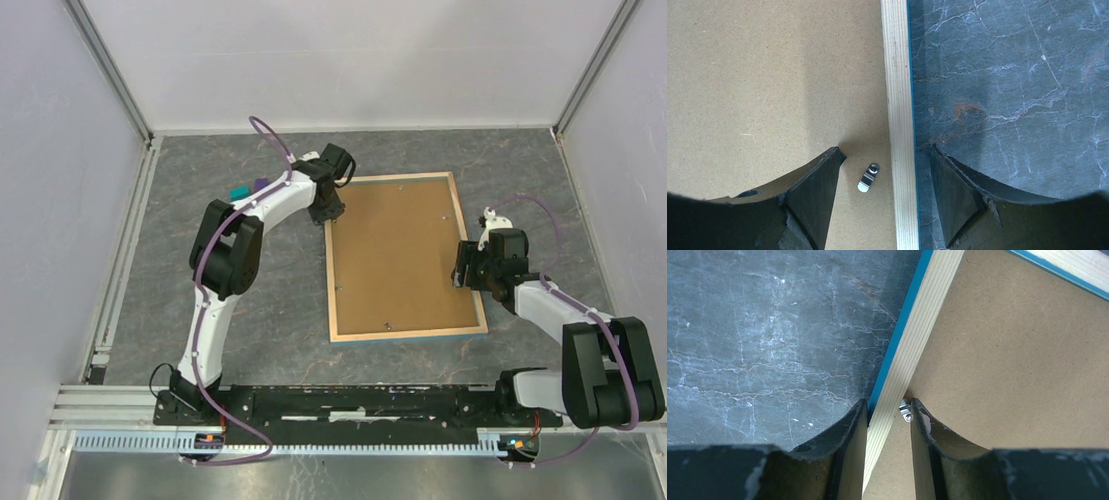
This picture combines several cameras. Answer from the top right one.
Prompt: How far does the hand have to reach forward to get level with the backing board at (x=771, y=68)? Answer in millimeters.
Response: 44 millimeters.

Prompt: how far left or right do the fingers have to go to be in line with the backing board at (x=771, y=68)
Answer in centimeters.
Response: Left: 7.6 centimeters.

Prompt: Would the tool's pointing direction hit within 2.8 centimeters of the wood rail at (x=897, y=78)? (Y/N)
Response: N.

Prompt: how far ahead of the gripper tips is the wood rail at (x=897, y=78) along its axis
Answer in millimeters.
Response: 22 millimeters.

